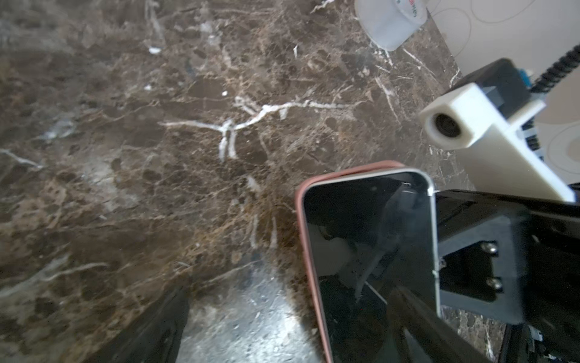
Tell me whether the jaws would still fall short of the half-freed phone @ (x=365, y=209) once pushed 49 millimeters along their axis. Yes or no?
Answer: no
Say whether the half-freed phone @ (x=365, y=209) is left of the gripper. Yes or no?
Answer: no
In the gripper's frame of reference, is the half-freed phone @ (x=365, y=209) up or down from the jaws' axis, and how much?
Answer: 24 millimeters up
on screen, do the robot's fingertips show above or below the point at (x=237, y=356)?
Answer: above
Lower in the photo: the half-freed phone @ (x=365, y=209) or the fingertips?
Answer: the fingertips
